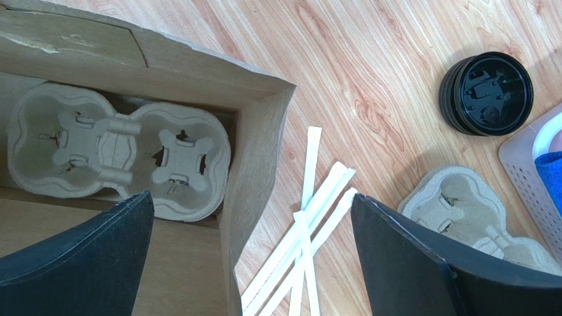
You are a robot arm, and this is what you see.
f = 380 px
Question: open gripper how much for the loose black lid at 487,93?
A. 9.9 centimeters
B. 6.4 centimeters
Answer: A.

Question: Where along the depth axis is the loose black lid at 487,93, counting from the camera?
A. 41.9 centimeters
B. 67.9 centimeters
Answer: A.

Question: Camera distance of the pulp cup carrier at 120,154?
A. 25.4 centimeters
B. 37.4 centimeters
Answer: B.

